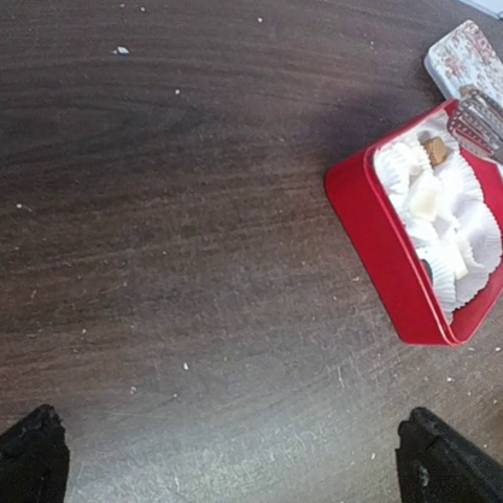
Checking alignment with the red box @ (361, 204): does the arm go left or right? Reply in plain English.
To grasp the red box, the jaws have to slide right.

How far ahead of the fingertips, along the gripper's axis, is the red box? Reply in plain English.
Depth-wise, along the approach, the red box lies in front of the fingers by 222 millimeters.

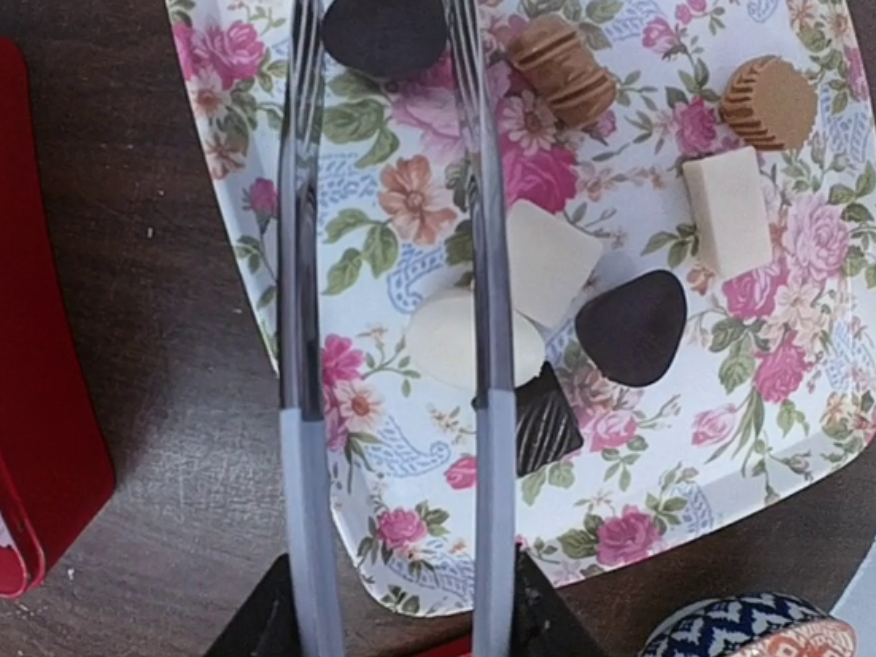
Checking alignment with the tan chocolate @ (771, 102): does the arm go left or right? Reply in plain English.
To grasp the tan chocolate @ (771, 102), the jaws have to slide right.

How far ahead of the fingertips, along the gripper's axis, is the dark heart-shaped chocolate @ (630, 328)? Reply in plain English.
Depth-wise, along the approach, the dark heart-shaped chocolate @ (630, 328) lies in front of the fingers by 60 millimeters.

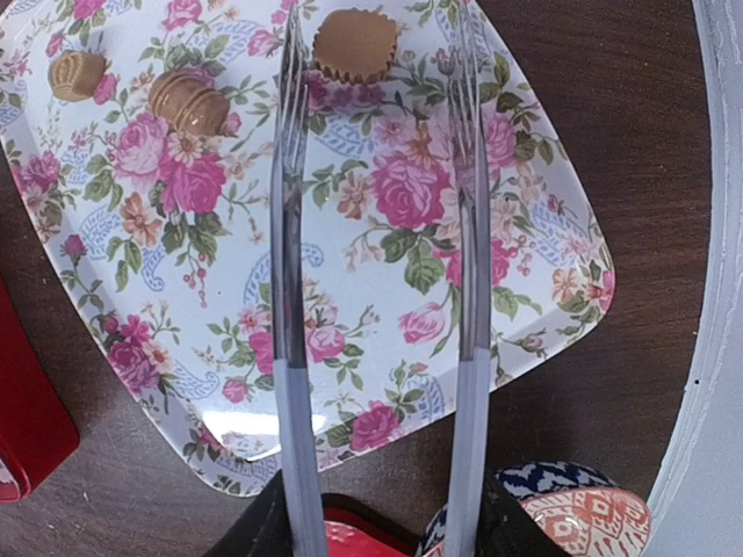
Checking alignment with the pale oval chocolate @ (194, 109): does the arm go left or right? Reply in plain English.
To grasp the pale oval chocolate @ (194, 109), the jaws have to slide left.

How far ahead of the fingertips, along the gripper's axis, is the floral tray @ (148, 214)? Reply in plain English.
Depth-wise, along the approach, the floral tray @ (148, 214) lies in front of the fingers by 85 millimeters.

